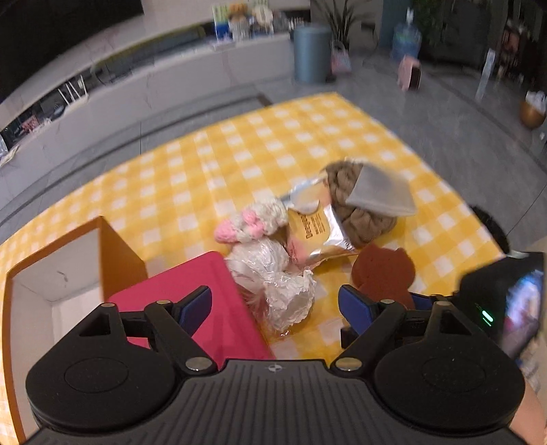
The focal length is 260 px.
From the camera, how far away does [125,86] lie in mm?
1170

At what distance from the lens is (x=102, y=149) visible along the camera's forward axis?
1284 millimetres

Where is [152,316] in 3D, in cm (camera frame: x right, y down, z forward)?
(-4.5, 3.2, 8.3)

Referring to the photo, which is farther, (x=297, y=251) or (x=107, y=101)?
(x=107, y=101)

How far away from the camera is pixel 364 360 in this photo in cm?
6.1

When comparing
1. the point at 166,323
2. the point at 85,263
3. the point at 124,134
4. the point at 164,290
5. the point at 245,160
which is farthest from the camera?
the point at 124,134

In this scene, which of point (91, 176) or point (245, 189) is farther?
point (91, 176)

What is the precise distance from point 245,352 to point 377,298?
0.159 metres

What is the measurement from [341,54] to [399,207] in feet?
5.638

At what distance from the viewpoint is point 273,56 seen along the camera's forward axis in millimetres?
1425

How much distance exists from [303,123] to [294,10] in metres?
1.671

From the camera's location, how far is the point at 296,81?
5.014 ft

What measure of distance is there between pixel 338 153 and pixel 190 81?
1.366 meters

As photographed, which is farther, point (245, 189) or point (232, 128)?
point (232, 128)

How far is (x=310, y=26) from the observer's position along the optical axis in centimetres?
120.9

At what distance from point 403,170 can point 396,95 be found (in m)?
1.379

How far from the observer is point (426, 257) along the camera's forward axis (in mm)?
312

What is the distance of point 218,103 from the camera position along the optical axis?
4.633 ft

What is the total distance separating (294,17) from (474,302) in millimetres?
2110

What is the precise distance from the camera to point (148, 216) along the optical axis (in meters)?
0.387

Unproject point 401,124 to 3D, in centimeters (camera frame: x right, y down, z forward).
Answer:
(68.7, -56.4, 118.6)

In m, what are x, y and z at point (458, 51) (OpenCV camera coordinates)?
(2.025, -1.961, 1.734)

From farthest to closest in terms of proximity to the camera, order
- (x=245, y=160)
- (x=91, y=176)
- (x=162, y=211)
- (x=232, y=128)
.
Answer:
(x=91, y=176) > (x=232, y=128) > (x=245, y=160) > (x=162, y=211)
